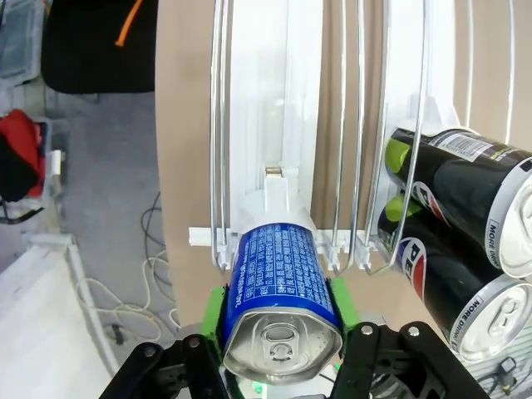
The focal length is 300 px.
**Question:** Before I do anything, I need to know how wide the blue can is. In millimeters, please. Leave out the unit.
**Answer:** 47

